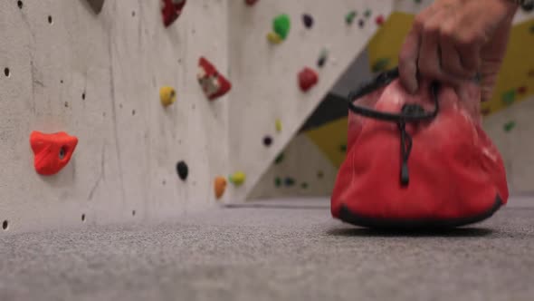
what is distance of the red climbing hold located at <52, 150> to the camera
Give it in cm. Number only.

151.7

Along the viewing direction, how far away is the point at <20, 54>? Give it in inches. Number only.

57.7

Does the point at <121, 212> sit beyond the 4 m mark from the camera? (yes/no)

No

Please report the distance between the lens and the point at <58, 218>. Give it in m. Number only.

1.569

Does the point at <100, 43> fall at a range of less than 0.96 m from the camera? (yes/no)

No

